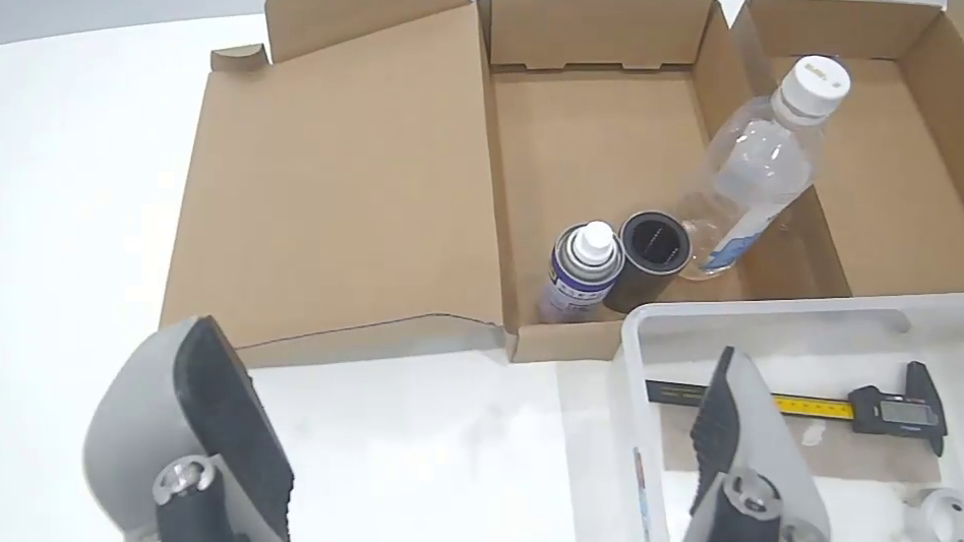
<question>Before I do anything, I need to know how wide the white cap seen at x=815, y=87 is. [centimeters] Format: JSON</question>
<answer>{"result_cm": 3.4}</answer>
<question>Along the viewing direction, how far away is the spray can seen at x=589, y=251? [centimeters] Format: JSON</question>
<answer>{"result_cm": 28.9}</answer>
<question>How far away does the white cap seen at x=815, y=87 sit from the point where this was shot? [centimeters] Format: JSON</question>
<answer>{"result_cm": 23.6}</answer>
